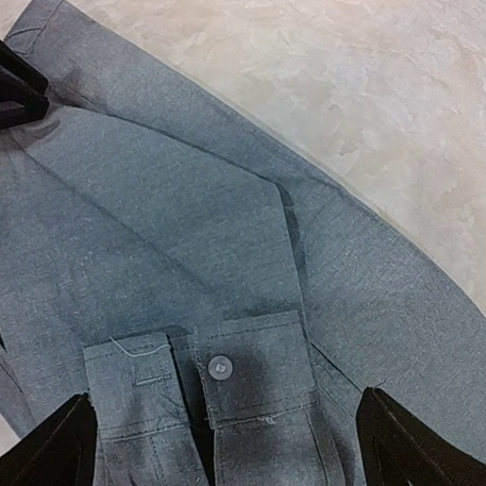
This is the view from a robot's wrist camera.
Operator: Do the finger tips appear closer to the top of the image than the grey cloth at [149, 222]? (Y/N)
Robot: N
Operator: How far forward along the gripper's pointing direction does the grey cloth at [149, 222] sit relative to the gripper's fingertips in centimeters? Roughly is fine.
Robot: 12 cm
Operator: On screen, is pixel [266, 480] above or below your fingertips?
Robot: below
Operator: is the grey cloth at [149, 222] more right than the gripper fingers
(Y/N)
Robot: N
